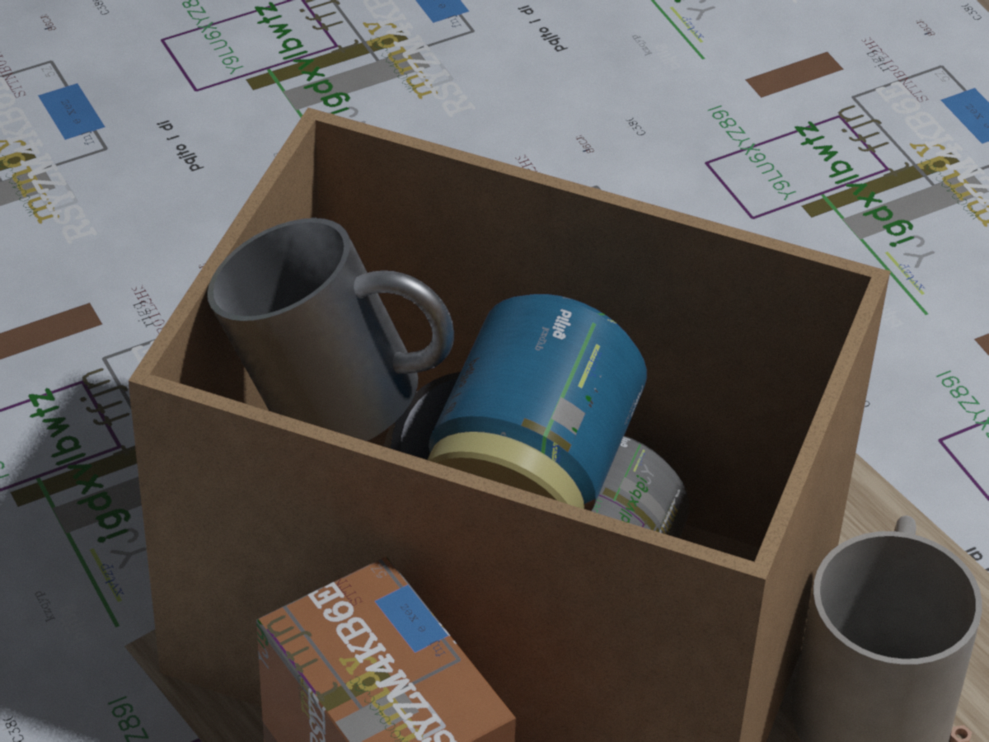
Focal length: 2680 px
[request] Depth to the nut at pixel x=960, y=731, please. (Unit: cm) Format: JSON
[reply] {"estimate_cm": 135}
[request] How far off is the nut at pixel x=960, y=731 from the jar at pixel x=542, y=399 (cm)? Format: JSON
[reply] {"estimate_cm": 30}
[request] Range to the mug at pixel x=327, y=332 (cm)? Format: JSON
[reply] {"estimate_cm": 122}
